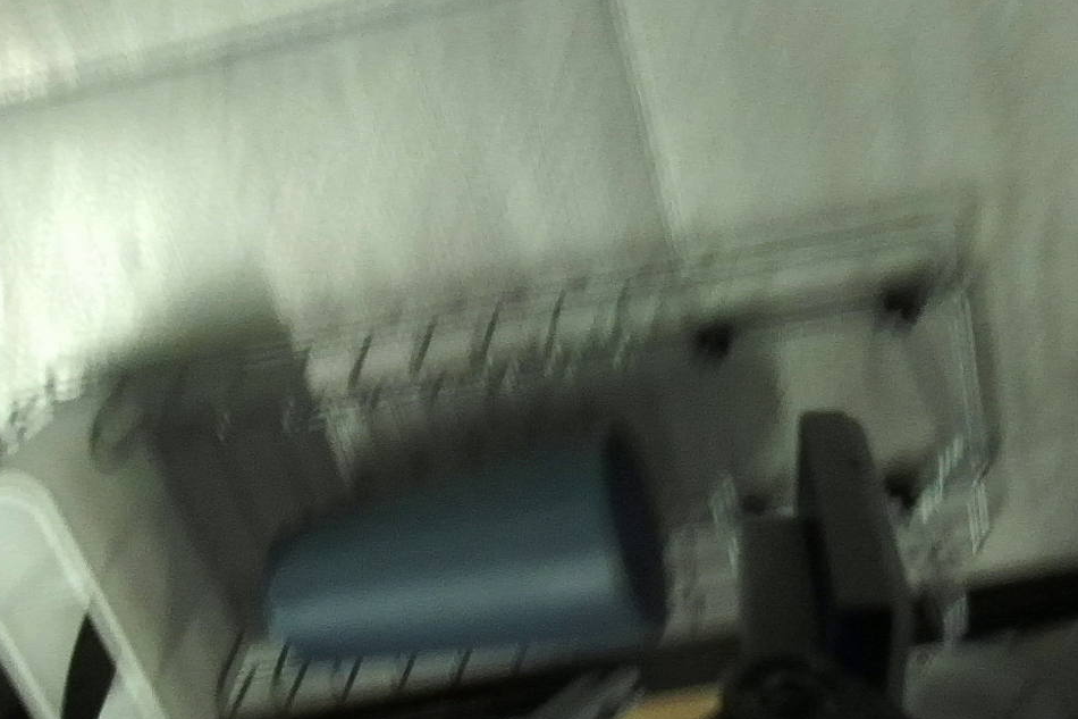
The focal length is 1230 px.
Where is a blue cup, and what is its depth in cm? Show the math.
Location: (508, 556)
Endpoints: (265, 611), (660, 531)
Apparent size = √((660 - 265)² + (611 - 531)²) = 403 px
True size ≈ 17.1 cm
Distance = focal length · true size / apparent size = 1230 · 17.1 / 403 = 52.2 cm
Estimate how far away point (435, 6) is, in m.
0.468
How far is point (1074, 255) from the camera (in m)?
0.502
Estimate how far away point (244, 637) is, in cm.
57.2
